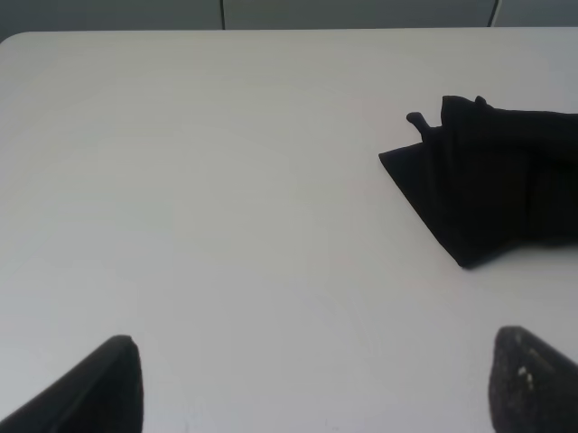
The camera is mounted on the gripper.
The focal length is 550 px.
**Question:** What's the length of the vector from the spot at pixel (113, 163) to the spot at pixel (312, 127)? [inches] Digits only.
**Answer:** 7.8

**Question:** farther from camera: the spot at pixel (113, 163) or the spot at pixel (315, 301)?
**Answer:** spot at pixel (113, 163)

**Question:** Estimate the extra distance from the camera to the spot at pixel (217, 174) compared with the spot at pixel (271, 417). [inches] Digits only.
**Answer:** 5.8

